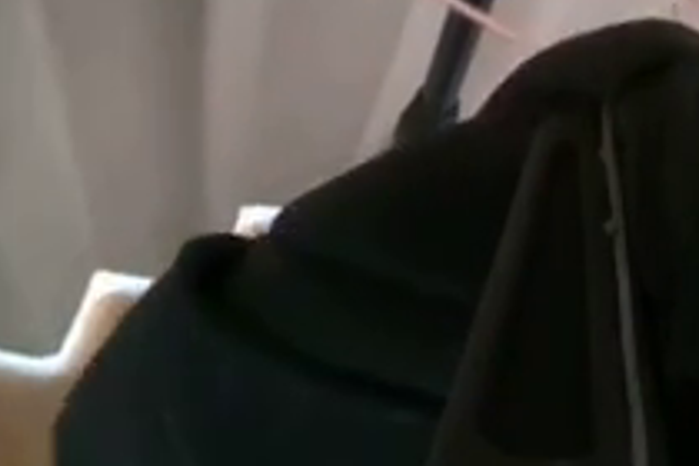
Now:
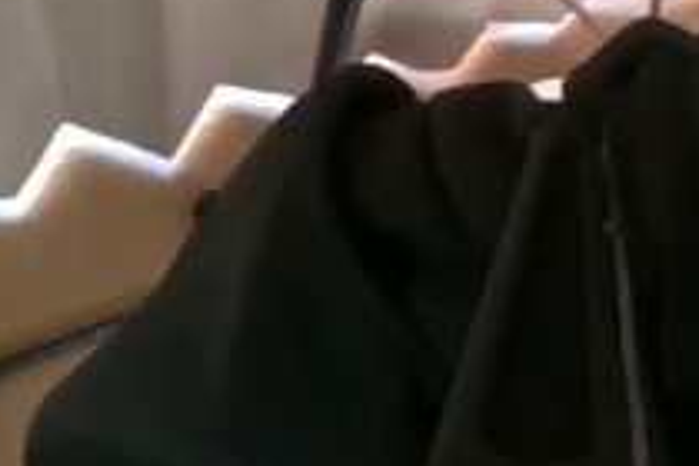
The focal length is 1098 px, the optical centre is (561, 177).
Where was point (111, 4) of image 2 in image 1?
[144, 154]
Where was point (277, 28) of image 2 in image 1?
[307, 148]
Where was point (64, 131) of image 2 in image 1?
[99, 278]
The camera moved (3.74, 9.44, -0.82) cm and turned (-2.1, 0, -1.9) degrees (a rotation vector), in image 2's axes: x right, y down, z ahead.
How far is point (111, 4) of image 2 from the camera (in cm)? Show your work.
In image 1: (144, 154)
Lens distortion: small
With the camera's turn undone = (144, 154) rotated by (2.1, 0, 1.9) degrees = (145, 100)
Disparity in y = 100 - 4 = 96 px
Pixels from centre = 100 - 177 = -77 px
Depth = (focal length * move down - pixels from centre * move ahead) / disparity = (1098 * 9.44 - (-77) * (-0.82)) / 96 = (10365.12 - 63.14) / 96 = 10301.98 / 96 = 107.3 cm
